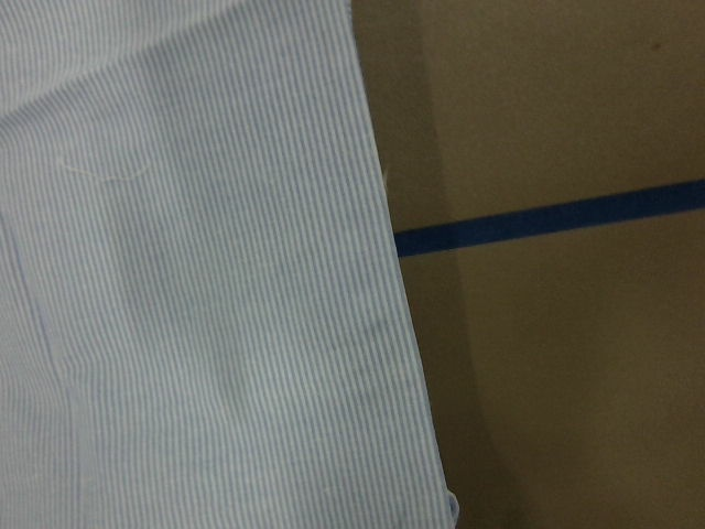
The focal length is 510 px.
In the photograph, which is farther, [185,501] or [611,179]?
[185,501]

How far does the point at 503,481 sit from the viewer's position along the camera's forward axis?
0.640 feet

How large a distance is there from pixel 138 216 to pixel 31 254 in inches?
2.09

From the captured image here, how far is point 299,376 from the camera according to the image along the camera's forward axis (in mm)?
199

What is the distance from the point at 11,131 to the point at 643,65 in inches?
9.65

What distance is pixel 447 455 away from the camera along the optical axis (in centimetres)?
19.8

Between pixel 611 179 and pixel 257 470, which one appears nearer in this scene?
pixel 611 179

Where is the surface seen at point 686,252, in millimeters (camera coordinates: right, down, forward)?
(115, -3, 175)

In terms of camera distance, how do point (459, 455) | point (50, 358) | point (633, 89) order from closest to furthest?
point (633, 89), point (459, 455), point (50, 358)

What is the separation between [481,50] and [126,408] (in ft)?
0.66

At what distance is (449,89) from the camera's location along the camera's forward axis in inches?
7.28

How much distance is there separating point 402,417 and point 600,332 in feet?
0.26

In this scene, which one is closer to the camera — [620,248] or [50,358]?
[620,248]

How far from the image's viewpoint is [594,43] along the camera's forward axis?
0.571 feet

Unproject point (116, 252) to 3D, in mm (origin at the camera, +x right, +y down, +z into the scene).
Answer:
(-97, -4, 207)

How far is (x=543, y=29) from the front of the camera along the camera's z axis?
177 mm

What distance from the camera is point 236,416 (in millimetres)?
205

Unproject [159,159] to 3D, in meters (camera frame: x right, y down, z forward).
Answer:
(-0.077, -0.041, 0.200)

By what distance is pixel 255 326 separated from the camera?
20.1cm

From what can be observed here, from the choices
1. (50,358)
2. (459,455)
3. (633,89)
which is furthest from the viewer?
(50,358)

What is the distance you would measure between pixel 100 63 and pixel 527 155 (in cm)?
16.7

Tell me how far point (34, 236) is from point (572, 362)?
221 millimetres

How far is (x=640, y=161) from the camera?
0.17m
